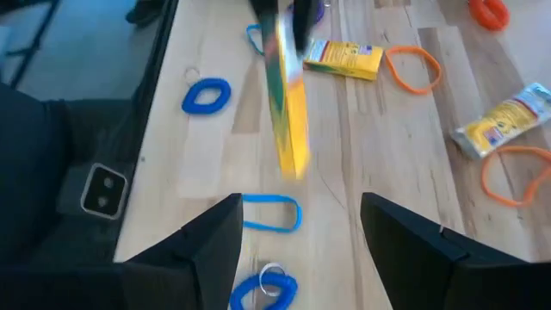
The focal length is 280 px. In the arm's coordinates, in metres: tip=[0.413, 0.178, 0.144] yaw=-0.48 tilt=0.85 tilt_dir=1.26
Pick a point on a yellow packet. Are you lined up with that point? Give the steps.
Yellow packet: pixel (521, 113)
Where the gripper would land if lowered straight down: (326, 254)
Error right in the image ~ 0.180 m
Error up in the image ~ 0.113 m
Image right, in the arm's axes = (cos(yaw), sin(yaw)) = (cos(-0.48), sin(-0.48)) = (0.887, -0.462)
Image up, in the arm's axes = (-sin(yaw), cos(yaw)) = (0.462, 0.887)
Move = error right * image right + error up * image up = 0.180 * (0.887, -0.462) + 0.113 * (0.462, 0.887) = (0.212, 0.017) m
Goal = tip + move = (0.413, 0.178) + (0.212, 0.017) = (0.625, 0.195) m
Distance to move = sqrt(0.212**2 + 0.017**2) = 0.213 m
Lined up (within 0.02 m)? 0.213 >= 0.02, so no
